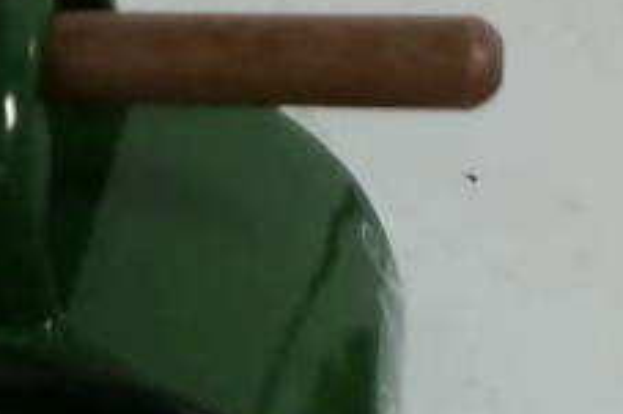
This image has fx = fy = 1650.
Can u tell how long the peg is 45 mm
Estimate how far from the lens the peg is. 161 mm
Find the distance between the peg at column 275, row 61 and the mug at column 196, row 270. 30 mm
